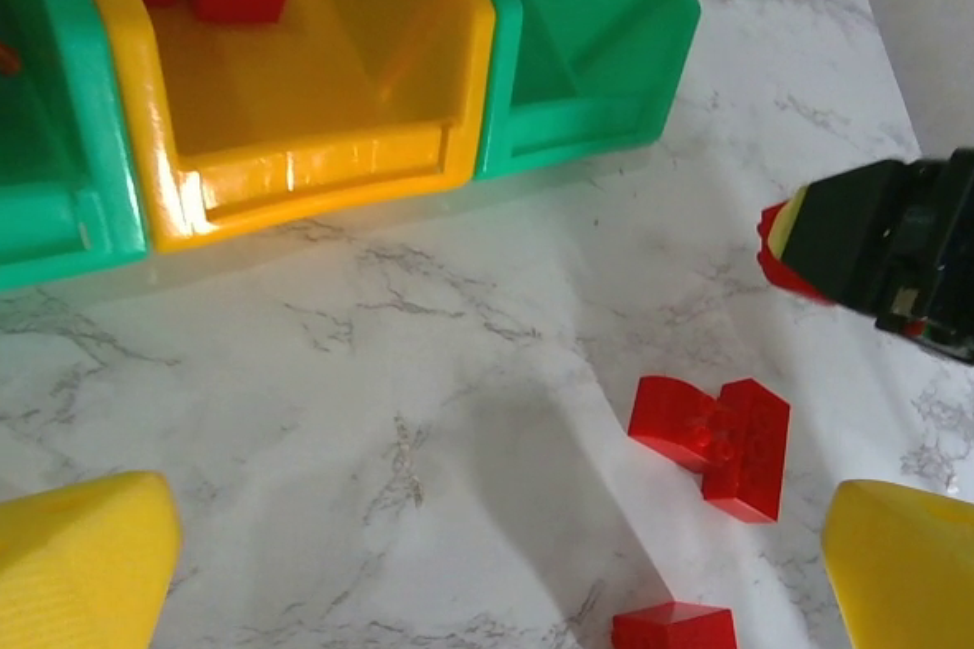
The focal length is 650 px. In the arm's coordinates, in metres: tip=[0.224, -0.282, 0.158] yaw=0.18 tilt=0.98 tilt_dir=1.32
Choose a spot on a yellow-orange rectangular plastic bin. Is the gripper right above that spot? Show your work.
Yellow-orange rectangular plastic bin: pixel (348, 104)
Going straight down, the gripper lands at: (265, 520)
Gap right in the picture ≈ 0.011 m
Gap up in the picture ≈ 0.166 m
Picture right, in the arm's axes = (cos(yaw), sin(yaw)) = (cos(0.18), sin(0.18)) = (0.984, 0.179)
Picture up, in the arm's axes = (-sin(yaw), cos(yaw)) = (-0.179, 0.984)
Move = gap right × picture right + gap up × picture up = 0.011 × (0.984, 0.179) + 0.166 × (-0.179, 0.984) = (-0.019, 0.165) m
Goal = tip + move = (0.224, -0.282) + (-0.019, 0.165) = (0.205, -0.117) m
Length of the move = √((-0.019)² + 0.165²) = 0.166 m
Lined up (within 0.02 m)? 0.166 ≥ 0.02, so no
